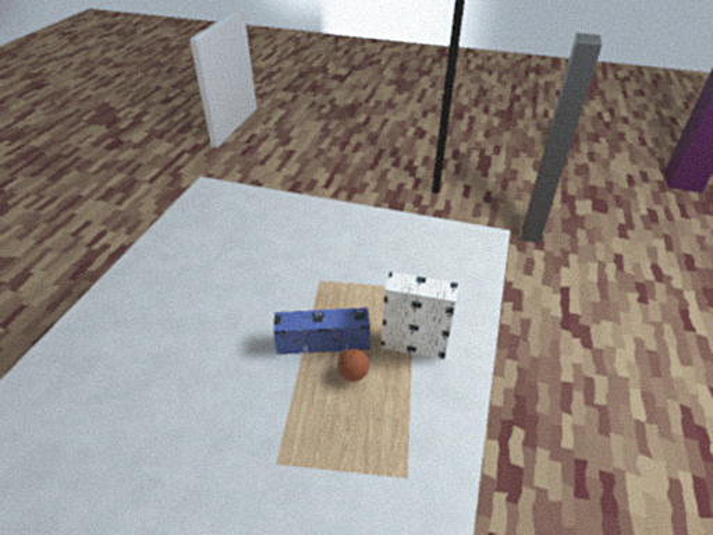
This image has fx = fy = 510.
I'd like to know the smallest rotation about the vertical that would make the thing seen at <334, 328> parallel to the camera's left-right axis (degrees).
4 degrees
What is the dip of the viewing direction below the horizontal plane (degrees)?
42 degrees
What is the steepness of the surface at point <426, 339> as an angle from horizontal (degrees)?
90 degrees
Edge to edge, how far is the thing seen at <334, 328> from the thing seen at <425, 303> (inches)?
1 in
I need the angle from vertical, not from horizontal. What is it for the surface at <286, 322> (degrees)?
89 degrees
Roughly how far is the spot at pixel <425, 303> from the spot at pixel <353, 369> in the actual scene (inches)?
8 in
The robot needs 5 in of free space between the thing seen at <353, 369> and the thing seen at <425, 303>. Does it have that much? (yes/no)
No
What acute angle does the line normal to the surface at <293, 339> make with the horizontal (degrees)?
0 degrees
